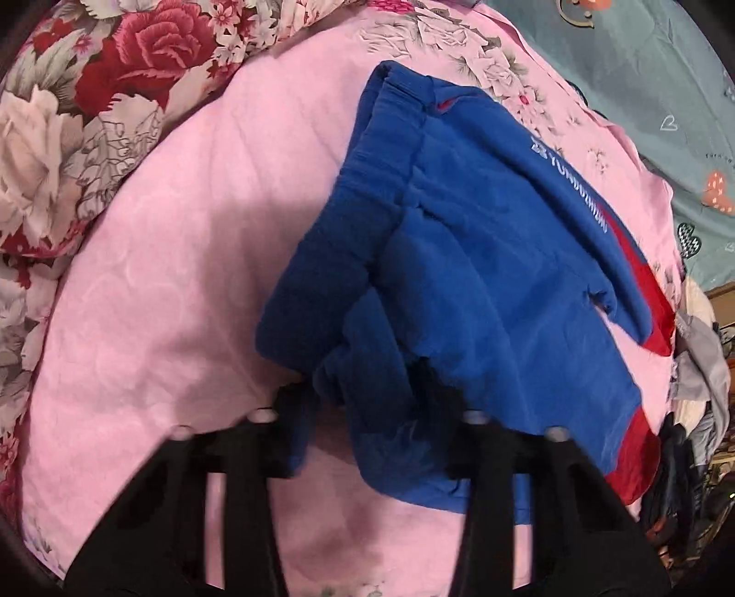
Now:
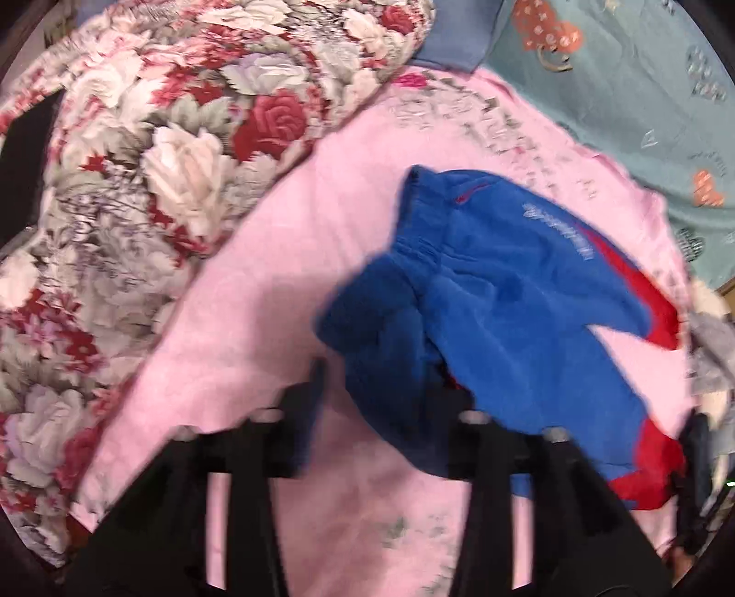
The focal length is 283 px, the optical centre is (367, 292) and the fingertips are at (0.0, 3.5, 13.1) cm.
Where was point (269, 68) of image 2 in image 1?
out of view
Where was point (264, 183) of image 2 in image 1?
[138, 137]
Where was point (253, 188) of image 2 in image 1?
[120, 147]
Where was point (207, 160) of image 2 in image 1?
[38, 129]
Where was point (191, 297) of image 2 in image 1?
[59, 315]
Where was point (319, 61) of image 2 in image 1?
out of view
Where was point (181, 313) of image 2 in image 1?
[53, 337]
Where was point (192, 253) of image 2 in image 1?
[40, 261]
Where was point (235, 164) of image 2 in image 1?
[82, 121]
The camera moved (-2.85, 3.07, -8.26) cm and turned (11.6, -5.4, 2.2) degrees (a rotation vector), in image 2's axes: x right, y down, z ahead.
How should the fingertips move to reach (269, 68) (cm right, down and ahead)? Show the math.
Same point in image 1: out of view, so can't triangulate
Estimated depth ≈ 15.2 cm
Right of the camera ≈ -7.3 cm
Down from the camera ≈ -16.7 cm
Offset = (right, down, depth) − fingertips = (-7.3, -16.7, 15.2) − (0.0, 3.5, 13.1) = (-7.3, -20.2, 2.1) cm
Between the fingers? no
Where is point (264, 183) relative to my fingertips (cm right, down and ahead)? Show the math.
Same point in image 1: (138, 137)
Lens distortion: too large to triangulate
Estimated depth ≈ 20.2 cm
Right of the camera ≈ -8.1 cm
Down from the camera ≈ -8.6 cm
Offset = (right, down, depth) − fingertips = (-8.1, -8.6, 20.2) − (0.0, 3.5, 13.1) = (-8.1, -12.1, 7.1) cm
Between the fingers? no
